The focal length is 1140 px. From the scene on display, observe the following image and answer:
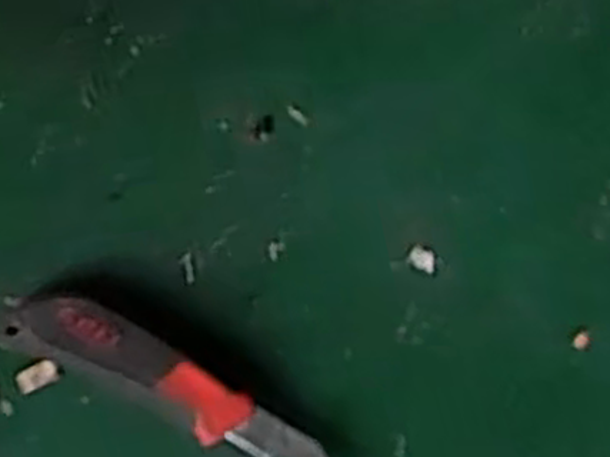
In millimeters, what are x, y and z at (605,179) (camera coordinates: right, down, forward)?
(161, -27, 635)

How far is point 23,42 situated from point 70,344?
0.176 metres

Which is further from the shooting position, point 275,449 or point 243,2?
point 243,2

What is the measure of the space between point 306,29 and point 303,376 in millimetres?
196

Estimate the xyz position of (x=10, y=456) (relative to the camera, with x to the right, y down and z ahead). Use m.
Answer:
(-0.148, 0.115, 0.564)

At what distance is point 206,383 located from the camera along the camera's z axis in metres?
0.561

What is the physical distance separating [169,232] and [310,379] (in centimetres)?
10.9

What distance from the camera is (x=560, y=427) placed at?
1.985 ft

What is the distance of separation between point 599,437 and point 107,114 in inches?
12.27

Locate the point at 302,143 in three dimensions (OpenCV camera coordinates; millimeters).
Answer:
(-2, -47, 627)

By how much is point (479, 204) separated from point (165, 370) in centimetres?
19.6

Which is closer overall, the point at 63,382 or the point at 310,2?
the point at 63,382

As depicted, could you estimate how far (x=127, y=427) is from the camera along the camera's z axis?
575 millimetres

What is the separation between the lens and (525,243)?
62.7cm

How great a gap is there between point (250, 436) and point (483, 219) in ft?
0.574

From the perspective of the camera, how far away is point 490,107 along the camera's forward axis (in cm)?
64.5

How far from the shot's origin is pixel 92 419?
1.884ft

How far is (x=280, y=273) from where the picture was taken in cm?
60.7

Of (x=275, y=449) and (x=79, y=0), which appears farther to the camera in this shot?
(x=79, y=0)

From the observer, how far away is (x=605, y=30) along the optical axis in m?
0.669

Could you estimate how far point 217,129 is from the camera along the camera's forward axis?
2.057ft
